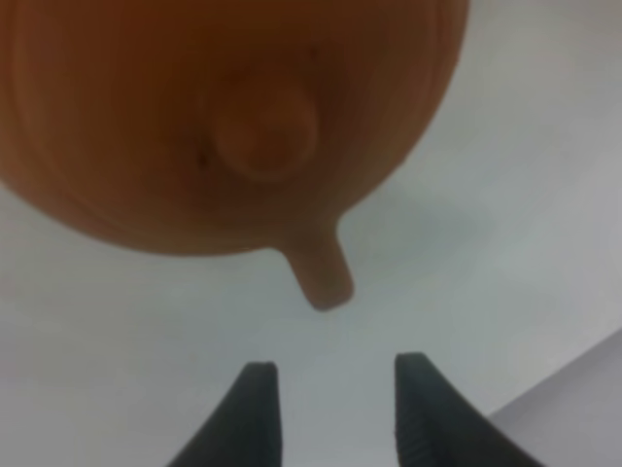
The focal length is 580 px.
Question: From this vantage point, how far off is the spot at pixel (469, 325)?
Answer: 26.5 cm.

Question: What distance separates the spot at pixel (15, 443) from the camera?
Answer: 21.8 cm.

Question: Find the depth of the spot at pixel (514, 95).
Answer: 18.4 cm.

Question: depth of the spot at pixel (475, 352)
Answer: 28.2 cm.

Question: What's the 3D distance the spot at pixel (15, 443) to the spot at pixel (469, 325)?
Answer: 19.1 cm.

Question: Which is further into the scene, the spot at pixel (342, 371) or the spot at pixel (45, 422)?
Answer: The spot at pixel (342, 371).

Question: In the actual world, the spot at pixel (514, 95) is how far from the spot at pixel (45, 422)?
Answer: 19.8 cm.

